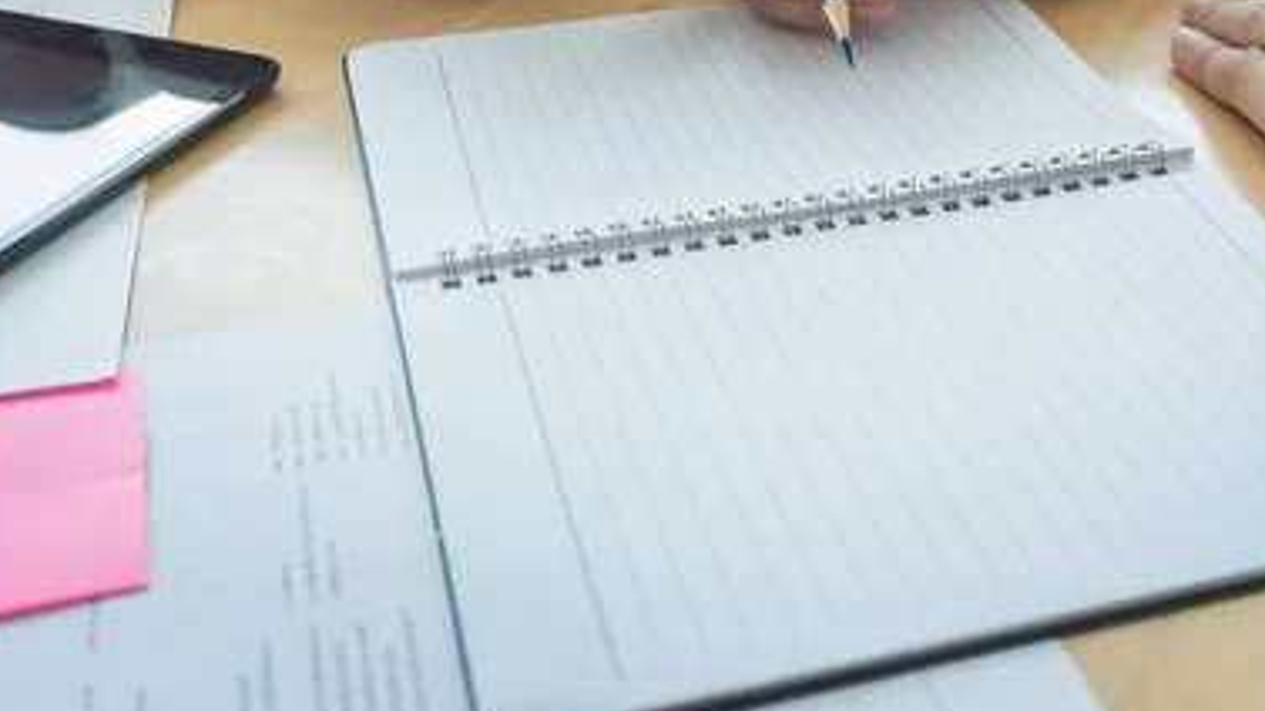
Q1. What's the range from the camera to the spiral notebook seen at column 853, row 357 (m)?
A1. It's about 0.524 metres away.

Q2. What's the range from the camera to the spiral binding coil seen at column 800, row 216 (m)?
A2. It's about 0.581 metres away.

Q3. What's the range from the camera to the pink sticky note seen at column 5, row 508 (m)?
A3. It's about 0.490 metres away.

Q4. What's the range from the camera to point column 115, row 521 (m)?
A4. It's about 0.485 metres away.

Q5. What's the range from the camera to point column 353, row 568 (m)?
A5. It's about 0.475 metres away.

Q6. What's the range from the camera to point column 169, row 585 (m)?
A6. It's about 0.471 metres away.

